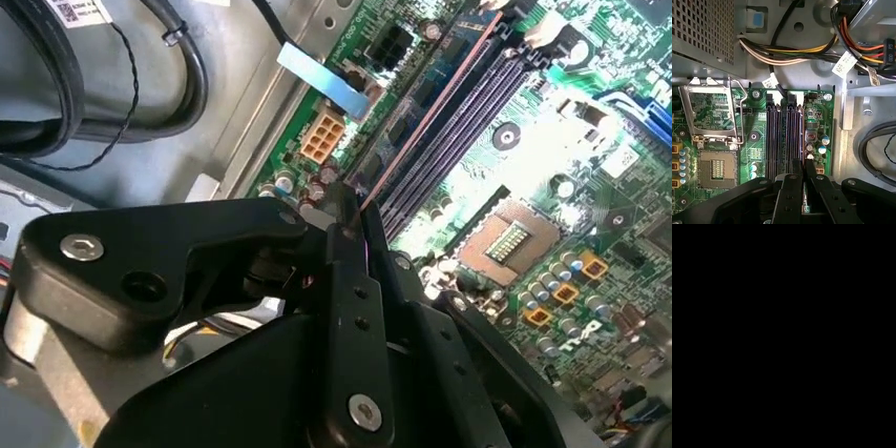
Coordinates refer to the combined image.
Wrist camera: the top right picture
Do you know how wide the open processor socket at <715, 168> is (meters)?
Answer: 0.039 m
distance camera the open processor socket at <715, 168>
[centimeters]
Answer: I'd say 19.3 cm.
